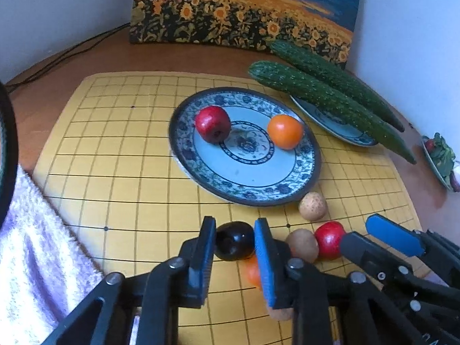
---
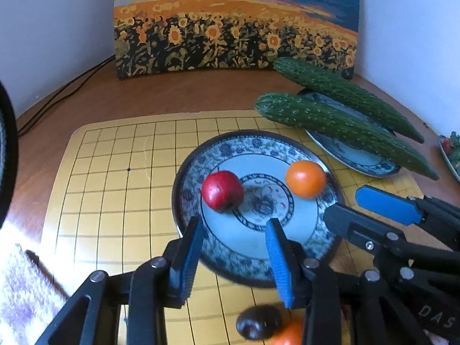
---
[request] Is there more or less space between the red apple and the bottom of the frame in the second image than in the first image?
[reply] less
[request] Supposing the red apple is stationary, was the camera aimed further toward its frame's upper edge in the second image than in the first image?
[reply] yes
